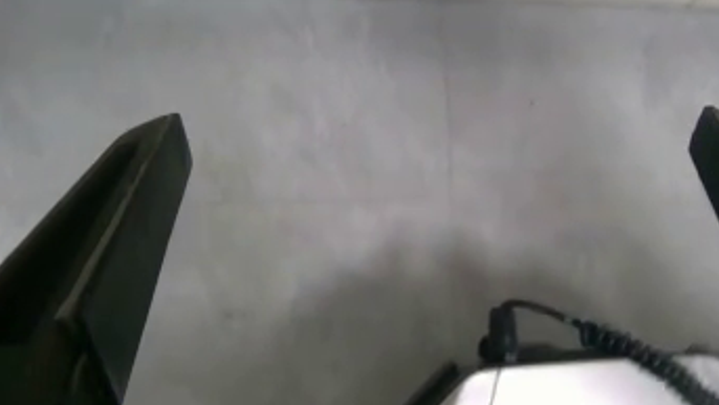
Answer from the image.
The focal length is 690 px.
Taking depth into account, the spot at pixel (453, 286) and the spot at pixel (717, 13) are 54.5 cm apart.
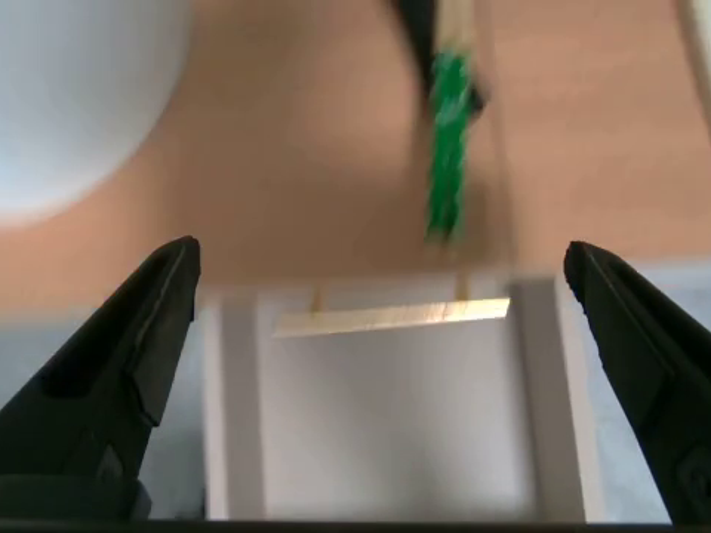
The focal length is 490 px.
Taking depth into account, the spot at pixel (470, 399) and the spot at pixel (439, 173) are 45.7 cm apart.
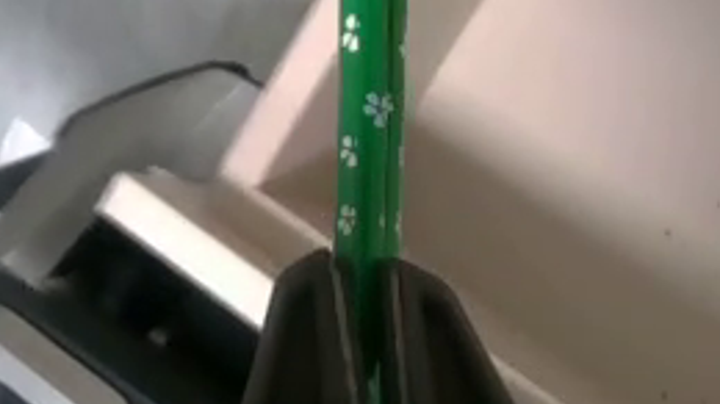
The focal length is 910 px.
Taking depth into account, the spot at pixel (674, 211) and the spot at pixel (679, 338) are 6.5 cm apart.
